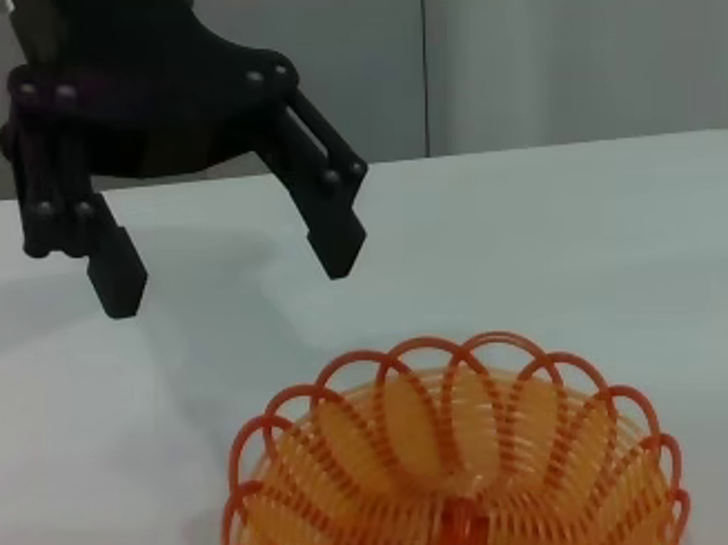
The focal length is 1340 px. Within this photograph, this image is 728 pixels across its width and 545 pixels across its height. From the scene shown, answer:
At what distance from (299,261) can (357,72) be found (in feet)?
3.31

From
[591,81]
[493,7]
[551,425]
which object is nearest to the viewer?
[551,425]

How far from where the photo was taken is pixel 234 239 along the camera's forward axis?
0.73m

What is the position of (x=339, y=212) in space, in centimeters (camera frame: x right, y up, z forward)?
(-0.8, 1.9, 43.8)

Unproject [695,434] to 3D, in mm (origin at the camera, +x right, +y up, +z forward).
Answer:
(135, -66, 541)

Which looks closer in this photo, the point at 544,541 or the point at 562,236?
the point at 544,541

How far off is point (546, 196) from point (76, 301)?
10.90 inches

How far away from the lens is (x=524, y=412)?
494mm

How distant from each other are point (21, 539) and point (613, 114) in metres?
0.83

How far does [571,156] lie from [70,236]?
493mm

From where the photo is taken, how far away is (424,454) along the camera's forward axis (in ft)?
1.62

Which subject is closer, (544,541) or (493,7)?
(544,541)

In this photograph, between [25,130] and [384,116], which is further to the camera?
[384,116]

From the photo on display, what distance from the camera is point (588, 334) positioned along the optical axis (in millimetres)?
623

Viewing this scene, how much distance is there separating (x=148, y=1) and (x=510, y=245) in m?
0.33

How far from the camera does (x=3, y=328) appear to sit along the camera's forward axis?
2.107 feet

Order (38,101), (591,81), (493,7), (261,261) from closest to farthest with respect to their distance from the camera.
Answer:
(38,101) < (261,261) < (591,81) < (493,7)

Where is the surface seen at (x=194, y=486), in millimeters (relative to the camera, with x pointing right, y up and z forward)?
(-63, -80, 518)

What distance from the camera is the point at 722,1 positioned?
0.98 meters

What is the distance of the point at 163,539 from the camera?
48.9cm

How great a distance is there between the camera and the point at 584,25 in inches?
49.06

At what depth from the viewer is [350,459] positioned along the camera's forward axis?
485 millimetres

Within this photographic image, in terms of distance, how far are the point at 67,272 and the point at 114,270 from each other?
29.1 centimetres
